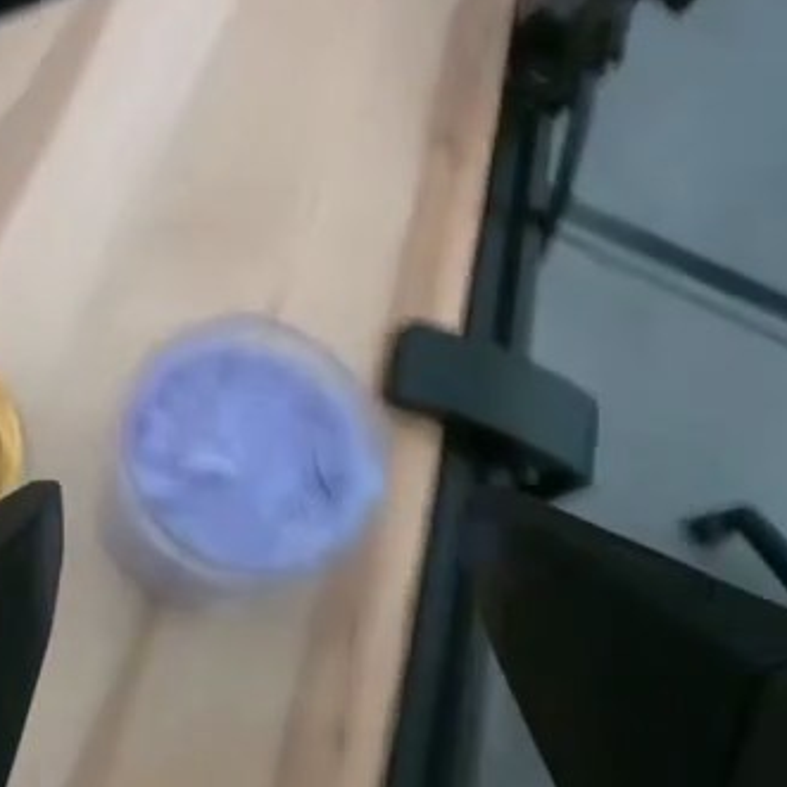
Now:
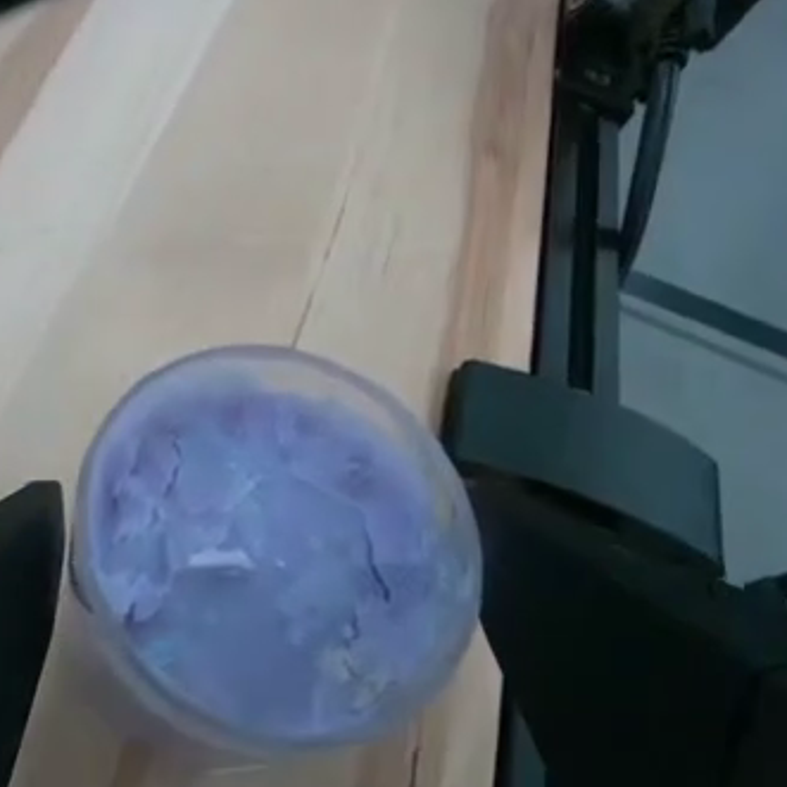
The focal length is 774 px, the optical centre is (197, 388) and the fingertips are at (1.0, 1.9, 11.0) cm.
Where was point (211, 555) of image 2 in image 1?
[208, 460]
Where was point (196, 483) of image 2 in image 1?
[198, 414]
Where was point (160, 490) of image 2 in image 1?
[174, 417]
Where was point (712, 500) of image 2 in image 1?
[588, 434]
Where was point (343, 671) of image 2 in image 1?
[294, 535]
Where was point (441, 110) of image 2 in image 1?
[403, 104]
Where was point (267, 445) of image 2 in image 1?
[249, 390]
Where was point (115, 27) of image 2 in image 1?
[138, 24]
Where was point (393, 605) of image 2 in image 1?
[330, 496]
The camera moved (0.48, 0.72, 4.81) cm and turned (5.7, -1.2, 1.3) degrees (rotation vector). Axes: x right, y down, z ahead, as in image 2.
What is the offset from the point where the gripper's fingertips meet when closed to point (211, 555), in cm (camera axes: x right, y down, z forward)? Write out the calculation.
In image 1: (208, 460)
Lens distortion: small
Corrected for the turn = (208, 460) rotated by (-5.7, 1.2, -1.3) degrees = (227, 538)
Disparity in y = 538 - 555 = -17 px
Pixels from centre = 538 - 388 = 150 px
Depth = (focal length × move down - pixels from centre × move ahead) / disparity = (774 × 0.72 - 150 × 4.81) / (-17) = (557.28 - 721.5) / (-17) = -164.22 / (-17) = 9.7 cm
Right of the camera = (x - centre x) × depth / focal length = (211 - 197) × 9.7 / 774 = 0.2 cm
Down from the camera = (y - centre y) × depth / focal length = (555 - 388) × 9.7 / 774 = 2.1 cm
From the fingertips = (right, down, depth) - fingertips = (0.2, 2.1, 9.7) - (1.0, 1.9, 11.0) = (-0.8, 0.2, -1.3) cm
Between the fingers? yes
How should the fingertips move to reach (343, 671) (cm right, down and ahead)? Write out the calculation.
In image 1: (294, 535)
Lens distortion: small
Corrected for the turn = (294, 535) rotated by (-5.7, 1.2, -1.3) degrees = (317, 615)
Disparity in y = 615 - 671 = -56 px
Pixels from centre = 615 - 388 = 227 px
Depth = (focal length × move down - pixels from centre × move ahead) / disparity = (774 × 0.72 - 227 × 4.81) / (-56) = (557.28 - 1091.87) / (-56) = -534.59 / (-56) = 9.5 cm
Right of the camera = (x - centre x) × depth / focal length = (343 - 197) × 9.5 / 774 = 1.8 cm
Down from the camera = (y - centre y) × depth / focal length = (671 - 388) × 9.5 / 774 = 3.5 cm
From the fingertips = (right, down, depth) - fingertips = (1.8, 3.5, 9.5) - (1.0, 1.9, 11.0) = (0.8, 1.6, -1.5) cm
Between the fingers? maybe
